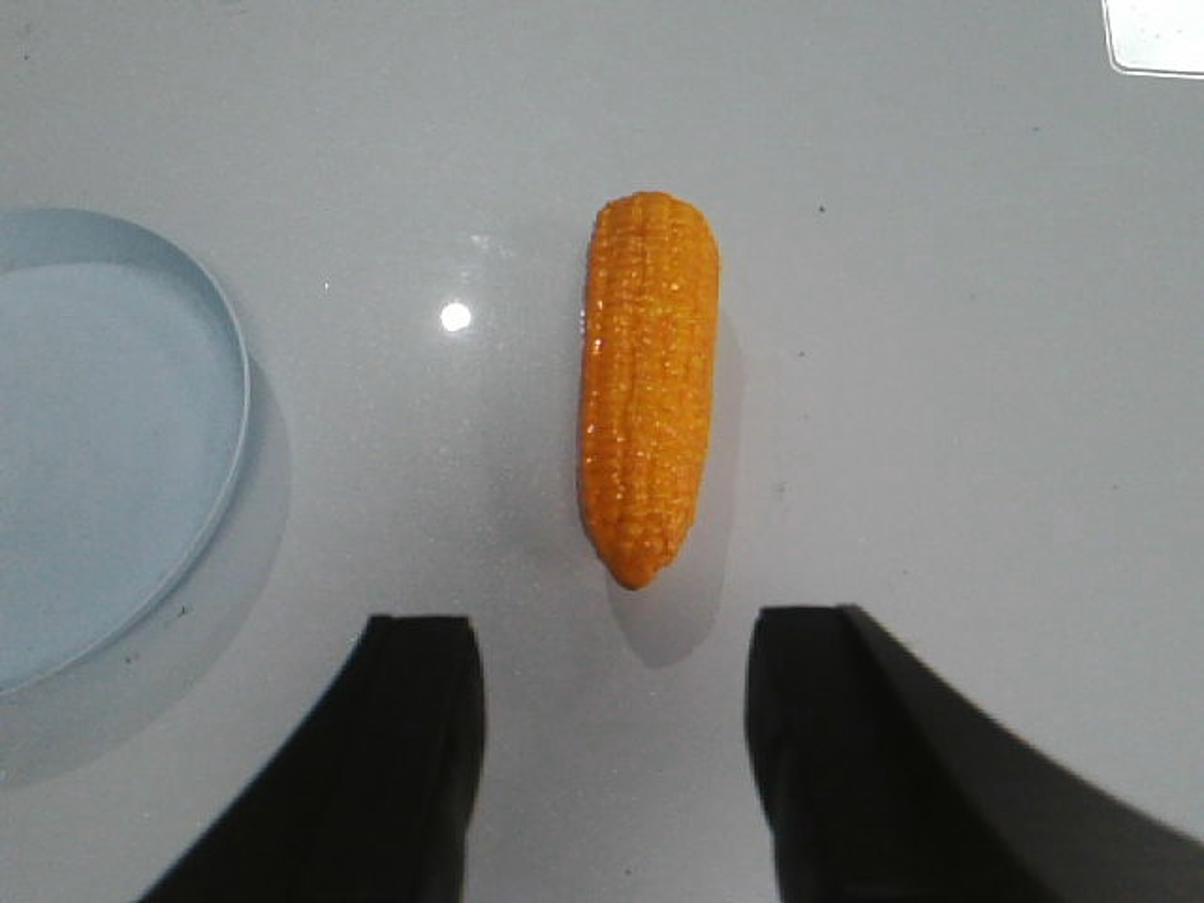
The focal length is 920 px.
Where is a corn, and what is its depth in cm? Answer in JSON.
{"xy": [649, 386], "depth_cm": 28.3}
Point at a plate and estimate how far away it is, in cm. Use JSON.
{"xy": [113, 443], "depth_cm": 32.9}
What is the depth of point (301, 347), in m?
0.34
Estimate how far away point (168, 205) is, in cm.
37.3
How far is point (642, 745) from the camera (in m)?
0.28
